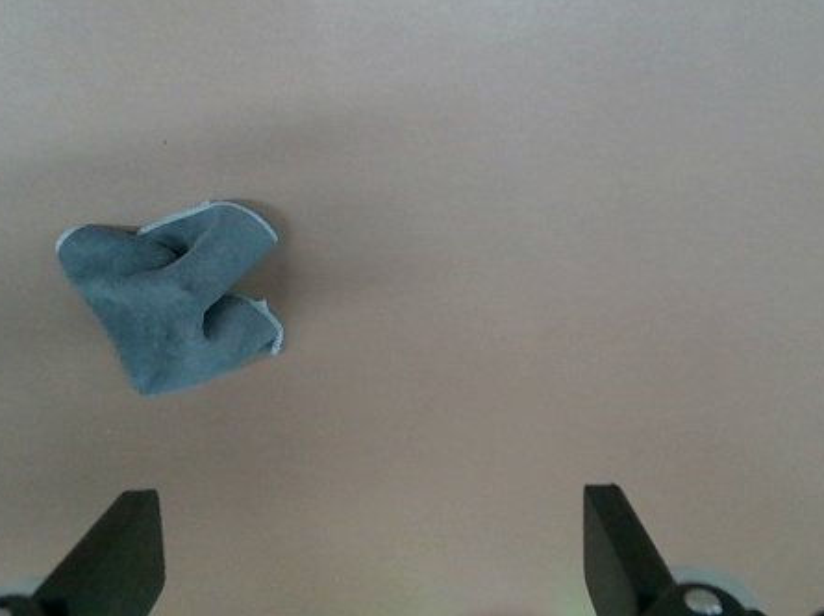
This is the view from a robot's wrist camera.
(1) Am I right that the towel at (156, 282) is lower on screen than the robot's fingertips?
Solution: No
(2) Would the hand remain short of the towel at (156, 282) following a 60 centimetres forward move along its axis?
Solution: No
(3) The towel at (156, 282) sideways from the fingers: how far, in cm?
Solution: left 18.0
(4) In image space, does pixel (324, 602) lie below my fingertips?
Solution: Yes
